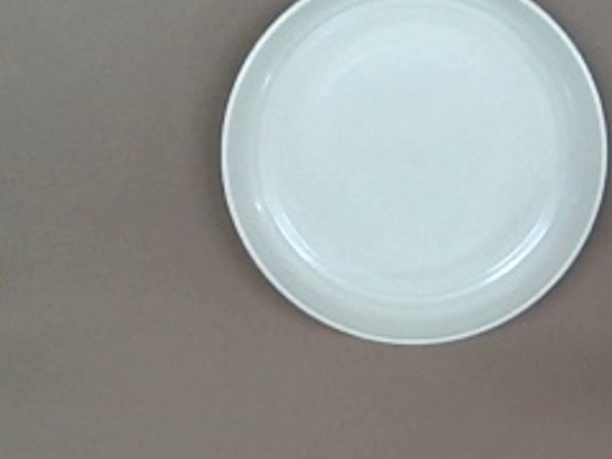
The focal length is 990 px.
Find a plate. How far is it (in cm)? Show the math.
Position in the image: (411, 128)
Edge pixels: (223, 153), (605, 153)
Size in pixels = 605 - 223 = 382 px
Actual size ~ 19.7 cm
Distance from the camera = focal length * actual size / size in pixels = 990 * 19.7 / 382 = 51.1 cm
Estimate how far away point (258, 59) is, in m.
0.495
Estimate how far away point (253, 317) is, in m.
0.557
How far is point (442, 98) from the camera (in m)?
0.518
